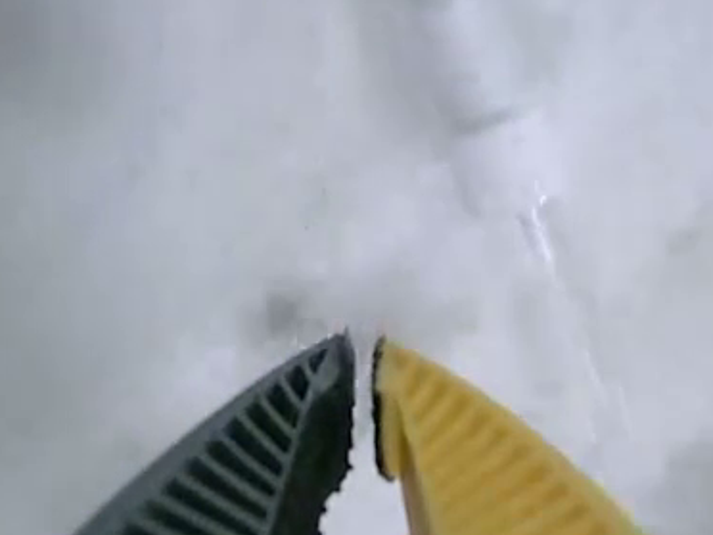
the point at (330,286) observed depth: 7.7 in
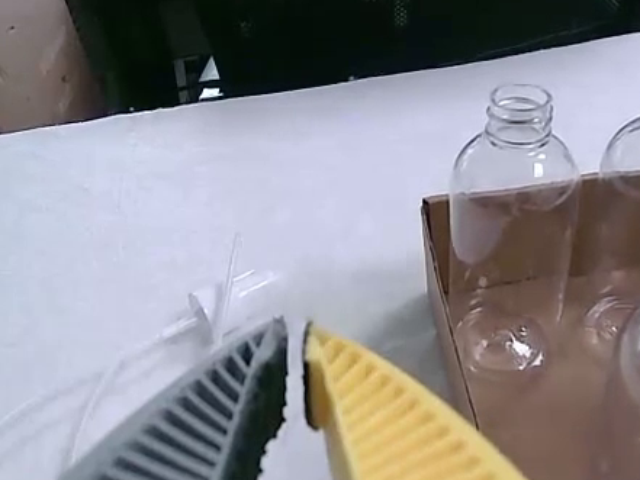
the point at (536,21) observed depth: 25.4 in
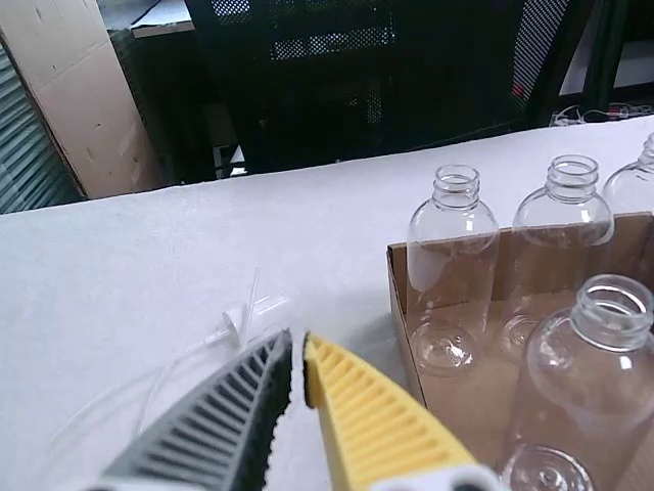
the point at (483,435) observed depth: 9.0 in
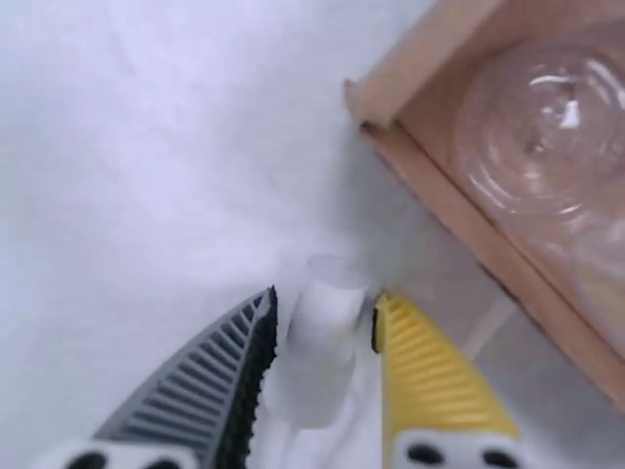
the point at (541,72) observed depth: 3.9 in
